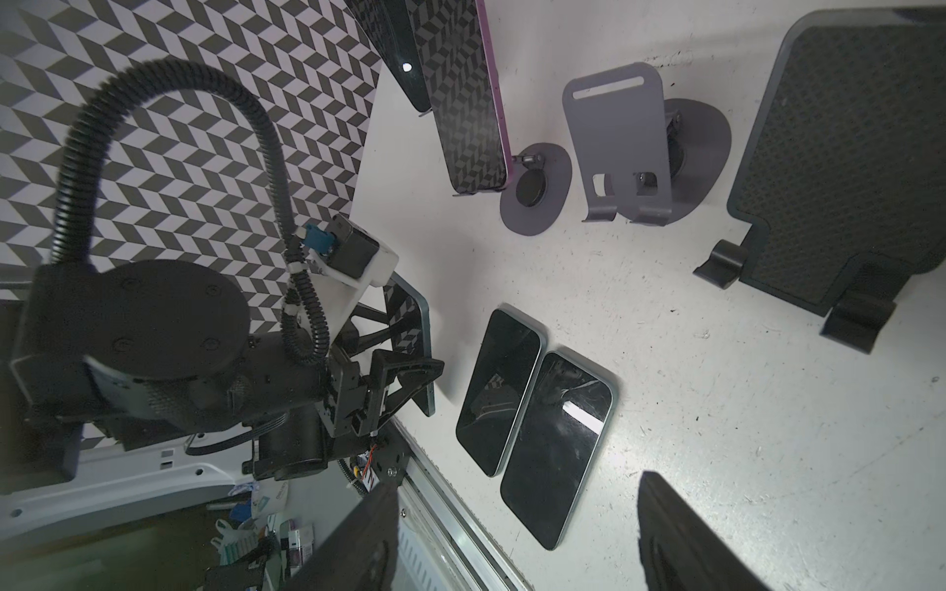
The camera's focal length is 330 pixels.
Q1. Swinging the camera right or left would put the black textured stand seen at 839,187 closer to the centre of view. Which is it?
A1. right

Q2. Which vertical rule-of-thirds line is the black textured stand seen at 839,187 farther from: right or left?
A2. left

